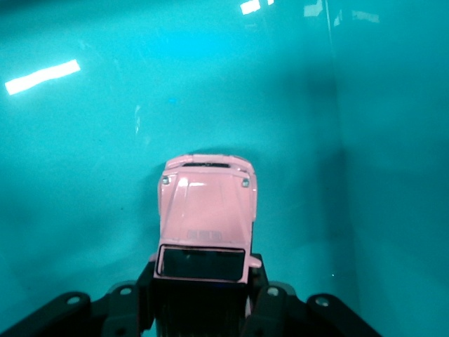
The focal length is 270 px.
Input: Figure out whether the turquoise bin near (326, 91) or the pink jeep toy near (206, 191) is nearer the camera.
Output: the pink jeep toy
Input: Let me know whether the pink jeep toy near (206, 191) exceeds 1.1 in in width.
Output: yep
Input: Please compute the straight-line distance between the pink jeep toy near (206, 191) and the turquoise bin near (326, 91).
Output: That's roughly 0.094 m.
